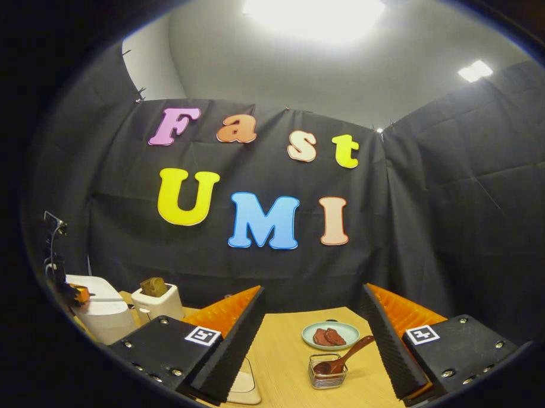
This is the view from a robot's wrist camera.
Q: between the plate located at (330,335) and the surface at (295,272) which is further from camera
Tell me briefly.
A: That would be the surface at (295,272).
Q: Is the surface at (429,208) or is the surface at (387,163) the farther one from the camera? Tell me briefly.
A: Farther: the surface at (387,163)
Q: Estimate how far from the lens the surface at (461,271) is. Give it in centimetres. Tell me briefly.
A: Maybe 47.3 cm.
